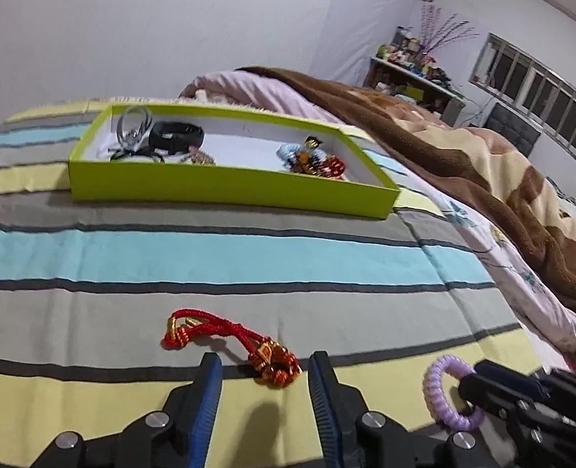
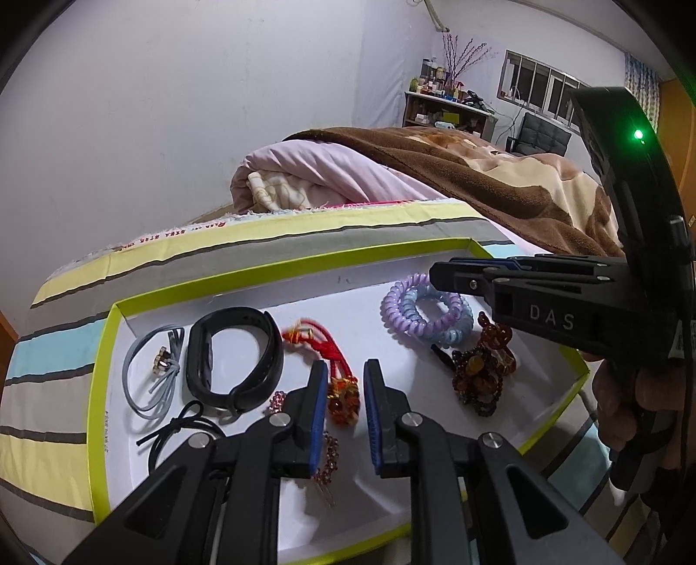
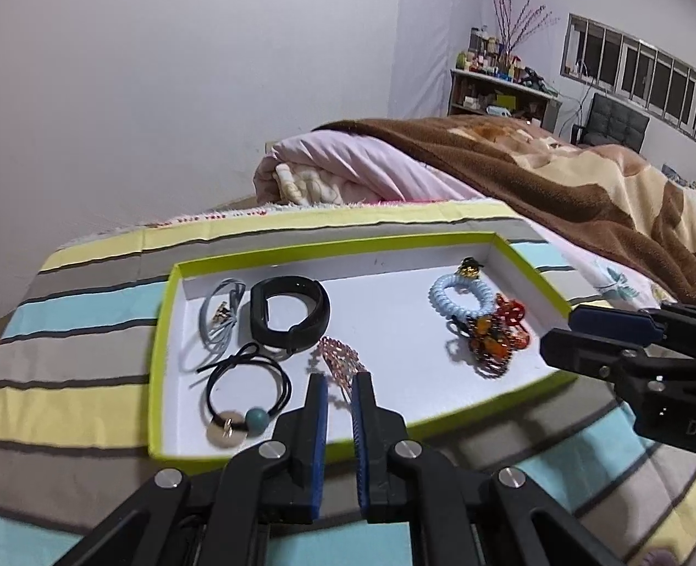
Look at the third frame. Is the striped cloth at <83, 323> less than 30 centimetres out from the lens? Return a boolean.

true

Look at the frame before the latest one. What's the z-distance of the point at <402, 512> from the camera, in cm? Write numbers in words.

nine centimetres

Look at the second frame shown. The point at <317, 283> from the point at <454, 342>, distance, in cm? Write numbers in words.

ten centimetres

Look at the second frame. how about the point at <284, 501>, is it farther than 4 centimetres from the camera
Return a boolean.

true

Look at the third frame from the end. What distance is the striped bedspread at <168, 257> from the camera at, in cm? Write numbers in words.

eighteen centimetres

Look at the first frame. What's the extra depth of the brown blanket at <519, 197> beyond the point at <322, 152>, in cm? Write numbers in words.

twenty-nine centimetres

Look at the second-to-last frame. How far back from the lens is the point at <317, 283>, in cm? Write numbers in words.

eighteen centimetres

